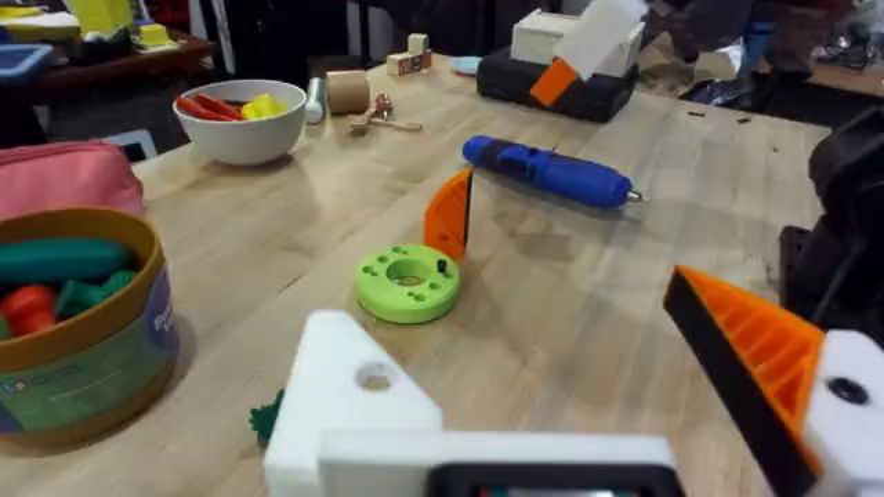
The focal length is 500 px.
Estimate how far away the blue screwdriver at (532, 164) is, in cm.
58.2
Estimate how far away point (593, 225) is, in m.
0.534
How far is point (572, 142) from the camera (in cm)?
70.8
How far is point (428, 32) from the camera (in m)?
1.681
